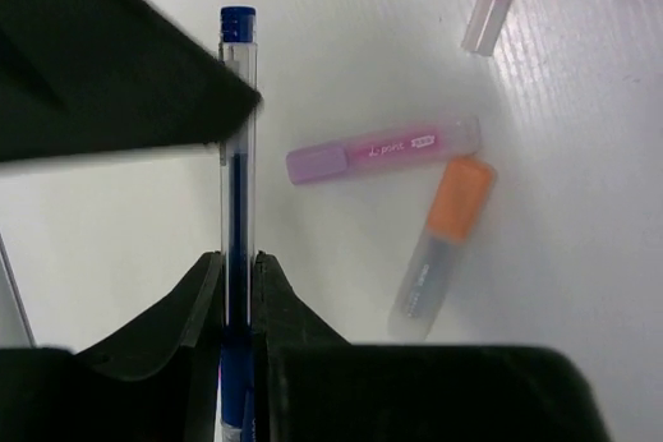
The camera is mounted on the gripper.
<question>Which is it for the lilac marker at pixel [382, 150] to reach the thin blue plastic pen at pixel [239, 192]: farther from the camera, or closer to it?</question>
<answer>closer</answer>
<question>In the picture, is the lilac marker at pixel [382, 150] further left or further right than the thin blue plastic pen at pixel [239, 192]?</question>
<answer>right</answer>
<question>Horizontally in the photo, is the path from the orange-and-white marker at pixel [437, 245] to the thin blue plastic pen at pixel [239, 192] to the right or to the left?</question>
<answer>left</answer>
